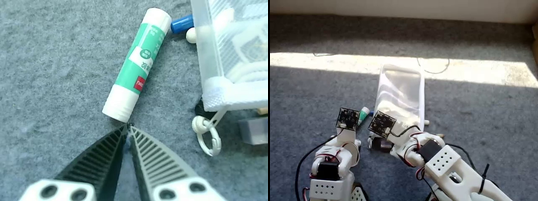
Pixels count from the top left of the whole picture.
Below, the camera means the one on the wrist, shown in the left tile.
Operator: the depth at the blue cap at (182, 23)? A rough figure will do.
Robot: It's about 14 centimetres away.
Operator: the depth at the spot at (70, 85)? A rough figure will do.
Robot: It's about 15 centimetres away.
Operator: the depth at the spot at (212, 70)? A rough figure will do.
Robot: It's about 11 centimetres away.
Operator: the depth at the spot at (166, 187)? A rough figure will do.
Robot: It's about 7 centimetres away.
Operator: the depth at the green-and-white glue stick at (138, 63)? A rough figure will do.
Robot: It's about 12 centimetres away.
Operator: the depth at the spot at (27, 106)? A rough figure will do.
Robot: It's about 15 centimetres away.
